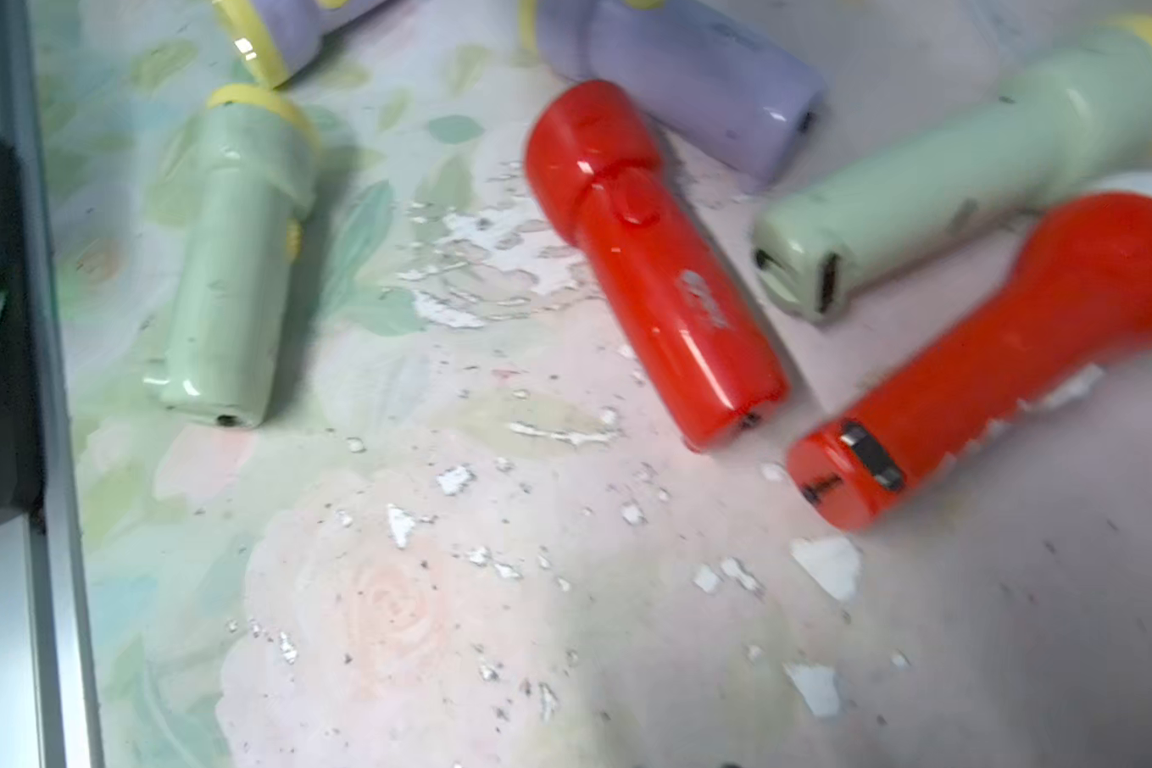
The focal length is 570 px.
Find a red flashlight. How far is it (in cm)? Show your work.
Position in the image: (614, 213)
Opposite edges: (555, 101), (746, 426)
Size in pixels = sqrt((746 - 555)^2 + (426 - 101)^2) = 377 px
Physical size: about 11.8 cm
Depth = focal length * physical size / size in pixels = 570 * 11.8 / 377 = 17.8 cm
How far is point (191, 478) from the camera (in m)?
0.225
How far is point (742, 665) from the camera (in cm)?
17.5
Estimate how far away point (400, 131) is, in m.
0.260
